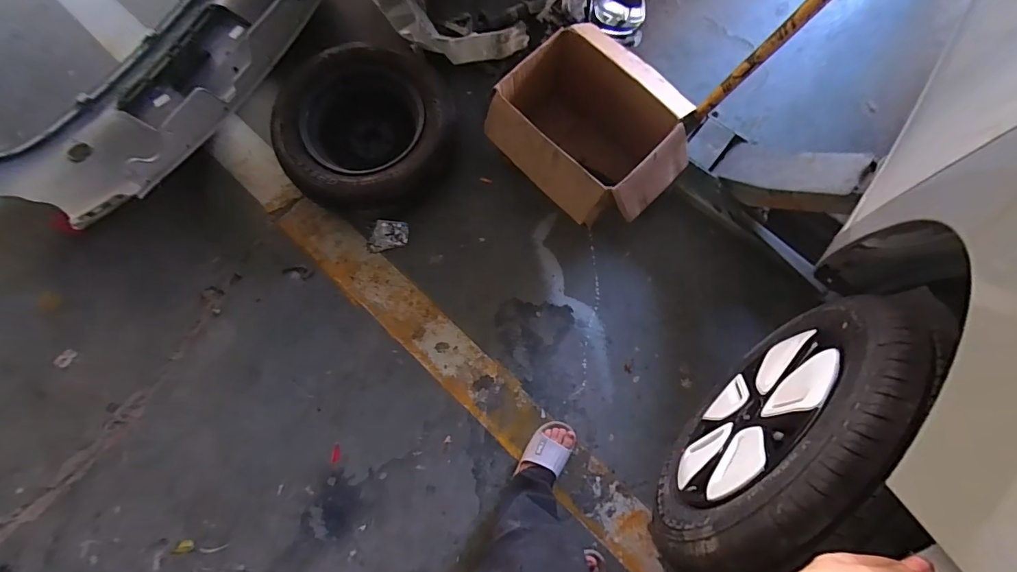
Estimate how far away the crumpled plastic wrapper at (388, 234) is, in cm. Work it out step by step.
Endpoints: (368, 240), (408, 240)
Real span: about 11.8 cm
Span in pixels = 408 - 368 = 40 px
Focal length: about 440 px
Depth = focal length * real span / span in pixels = 440 * 11.8 / 40 = 129.8 cm
